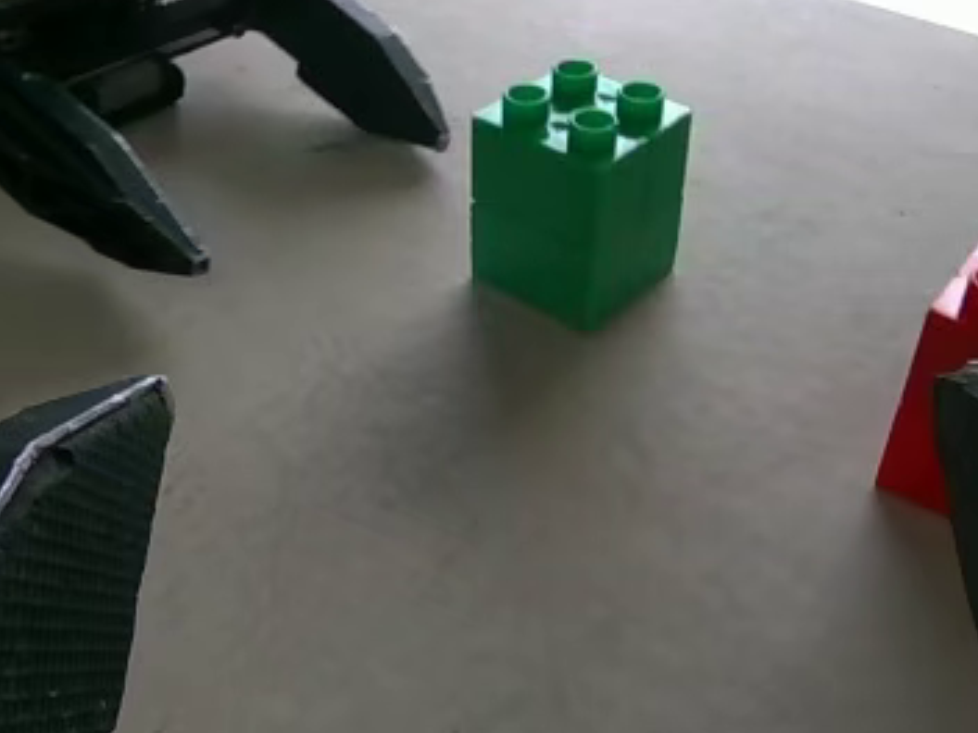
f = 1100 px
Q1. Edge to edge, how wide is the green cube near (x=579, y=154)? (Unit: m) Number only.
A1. 0.042

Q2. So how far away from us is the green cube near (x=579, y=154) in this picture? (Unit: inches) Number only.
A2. 8.0

